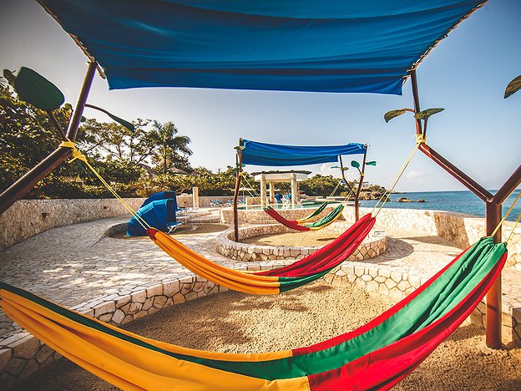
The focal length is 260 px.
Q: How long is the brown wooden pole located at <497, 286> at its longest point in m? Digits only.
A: 0.92
